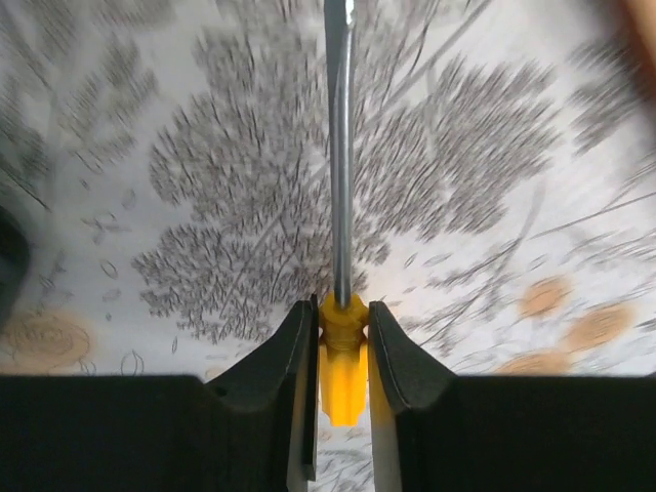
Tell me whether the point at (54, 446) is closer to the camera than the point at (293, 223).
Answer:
yes
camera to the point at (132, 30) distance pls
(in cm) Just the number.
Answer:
10
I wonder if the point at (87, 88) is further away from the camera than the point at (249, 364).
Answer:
yes
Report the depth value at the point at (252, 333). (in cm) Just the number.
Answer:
17
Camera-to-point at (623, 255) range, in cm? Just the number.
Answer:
16
